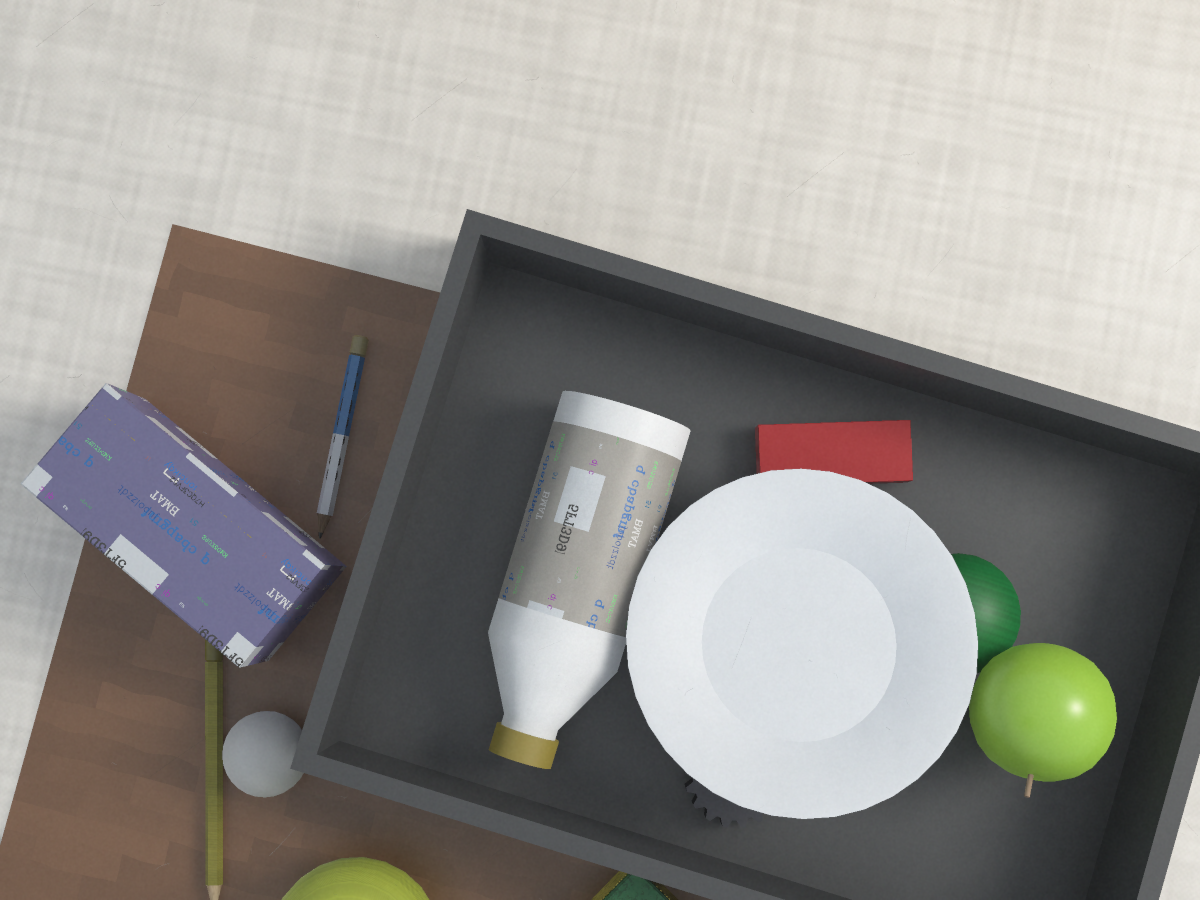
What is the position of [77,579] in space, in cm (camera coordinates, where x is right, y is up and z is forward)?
(-25.2, -6.2, 89.3)

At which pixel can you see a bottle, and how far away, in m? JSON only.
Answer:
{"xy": [578, 565], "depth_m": 0.828}

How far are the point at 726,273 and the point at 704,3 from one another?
13.5 cm

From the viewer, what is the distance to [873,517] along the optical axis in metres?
0.84

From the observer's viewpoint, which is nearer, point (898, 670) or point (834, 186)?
point (898, 670)

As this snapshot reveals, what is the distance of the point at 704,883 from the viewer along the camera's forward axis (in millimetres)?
809

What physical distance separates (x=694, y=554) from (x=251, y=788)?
23.1cm

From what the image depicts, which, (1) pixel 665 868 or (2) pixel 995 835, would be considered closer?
(1) pixel 665 868

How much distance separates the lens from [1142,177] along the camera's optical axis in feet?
2.98

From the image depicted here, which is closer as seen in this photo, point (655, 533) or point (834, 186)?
point (655, 533)

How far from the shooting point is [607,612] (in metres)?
0.83

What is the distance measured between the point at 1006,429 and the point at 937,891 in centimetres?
22.3

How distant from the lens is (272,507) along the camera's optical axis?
881mm

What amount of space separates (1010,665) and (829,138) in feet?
0.90

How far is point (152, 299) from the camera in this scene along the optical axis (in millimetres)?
903

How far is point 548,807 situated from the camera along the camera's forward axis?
2.872 ft

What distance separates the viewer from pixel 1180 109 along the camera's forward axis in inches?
35.90

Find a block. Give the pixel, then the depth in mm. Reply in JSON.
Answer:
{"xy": [839, 449], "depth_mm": 877}

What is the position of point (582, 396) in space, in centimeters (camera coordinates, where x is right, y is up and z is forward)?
(-0.8, 2.4, 84.2)
